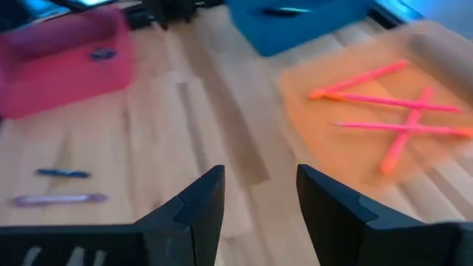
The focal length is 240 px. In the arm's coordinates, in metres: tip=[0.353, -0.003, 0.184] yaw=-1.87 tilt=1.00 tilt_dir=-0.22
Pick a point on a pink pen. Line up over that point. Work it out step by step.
Pink pen: pixel (373, 74)
Spot straight below the gripper: (273, 252)
Error right in the picture ≈ 0.183 m
Error up in the picture ≈ 0.259 m
Picture right, in the arm's axes = (cos(yaw), sin(yaw)) = (cos(-1.87), sin(-1.87)) = (-0.295, -0.956)
Picture up, in the arm's axes = (-sin(yaw), cos(yaw)) = (0.956, -0.295)
Move = error right * picture right + error up * picture up = 0.183 * (-0.295, -0.956) + 0.259 * (0.956, -0.295) = (0.194, -0.251) m
Target = tip + move = (0.353, -0.003) + (0.194, -0.251) = (0.547, -0.254) m
Length of the move = sqrt(0.194^2 + (-0.251)^2) = 0.317 m
Lined up already (within 0.02 m)? 0.317 >= 0.02, so no
